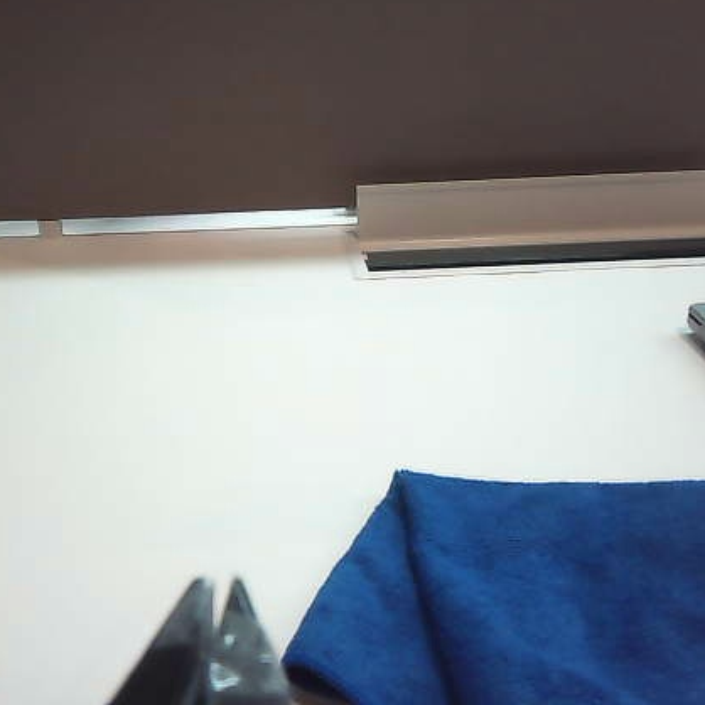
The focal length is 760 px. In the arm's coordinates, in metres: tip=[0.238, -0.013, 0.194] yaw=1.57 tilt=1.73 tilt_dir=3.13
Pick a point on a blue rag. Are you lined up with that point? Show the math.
Blue rag: at (565, 587)
Where the gripper would land if lowered vertically: below the image
Error right in the image ~ 0.113 m
Error up in the image ~ 0.183 m
Image right, in the arm's axes = (cos(yaw), sin(yaw)) = (cos(1.57), sin(1.57)) = (0.001, 1.000)
Image up, in the arm's axes = (-sin(yaw), cos(yaw)) = (-1.000, 0.001)
Move = error right * image right + error up * image up = 0.113 * (0.001, 1.000) + 0.183 * (-1.000, 0.001) = (-0.183, 0.113) m
Goal = tip + move = (0.238, -0.013) + (-0.183, 0.113) = (0.055, 0.100) m
Length of the move = sqrt((-0.183)**2 + 0.113**2) = 0.215 m
Lined up (within 0.02 m)? 0.215 >= 0.02, so no
